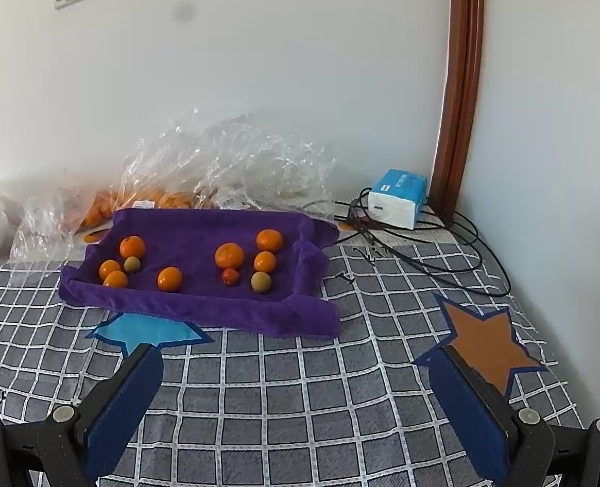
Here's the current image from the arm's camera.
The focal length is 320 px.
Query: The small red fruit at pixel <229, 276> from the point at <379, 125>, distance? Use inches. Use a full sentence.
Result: Taking depth into account, the small red fruit at pixel <229, 276> and the point at <379, 125> are 17.5in apart.
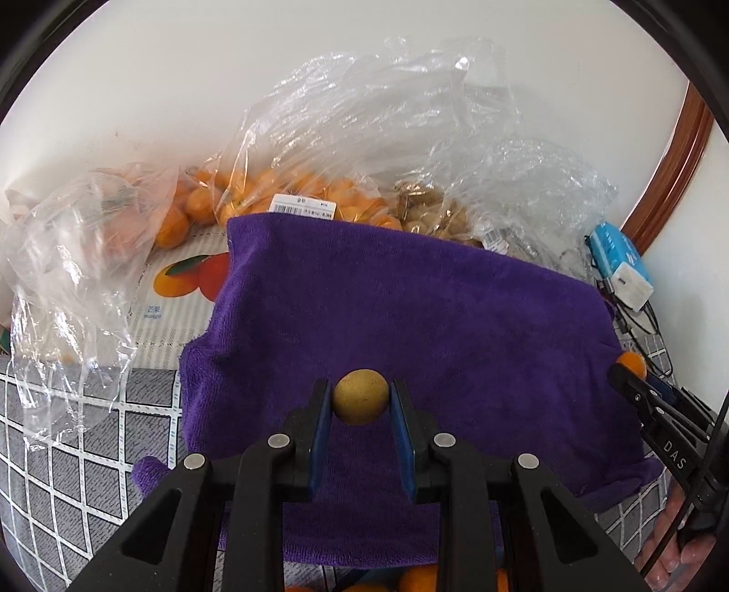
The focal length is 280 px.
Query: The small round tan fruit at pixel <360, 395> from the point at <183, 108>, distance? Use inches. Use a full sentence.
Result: Taking depth into account, the small round tan fruit at pixel <360, 395> and the point at <183, 108> are 12.7in apart.
